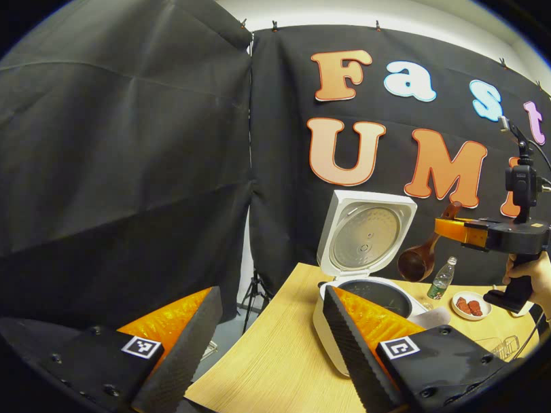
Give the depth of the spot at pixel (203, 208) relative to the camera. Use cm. approximately 72.4 cm
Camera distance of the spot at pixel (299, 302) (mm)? approximately 626 mm
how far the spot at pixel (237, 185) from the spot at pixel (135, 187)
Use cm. approximately 50.4 cm
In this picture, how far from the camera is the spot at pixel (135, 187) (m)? approximately 0.443 m
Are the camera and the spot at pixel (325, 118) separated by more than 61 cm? yes
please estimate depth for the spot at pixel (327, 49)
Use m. approximately 0.731 m
